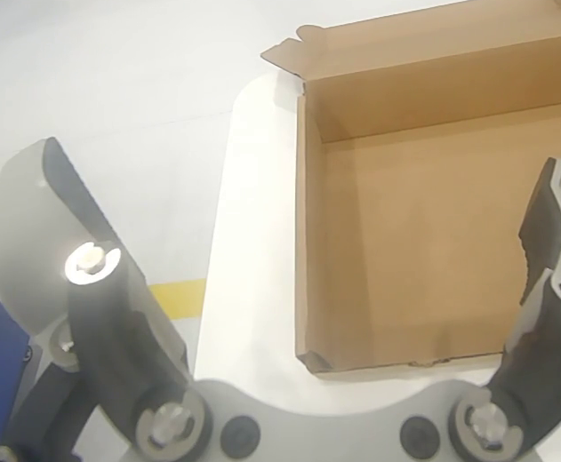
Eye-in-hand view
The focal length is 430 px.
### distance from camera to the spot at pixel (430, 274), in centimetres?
31.5cm.

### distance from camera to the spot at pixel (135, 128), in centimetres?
164.6cm.

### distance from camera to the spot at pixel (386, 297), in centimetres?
31.8cm.

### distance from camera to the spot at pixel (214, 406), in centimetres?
7.2cm.

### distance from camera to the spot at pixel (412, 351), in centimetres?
29.6cm.

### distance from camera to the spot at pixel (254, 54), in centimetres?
164.7cm.

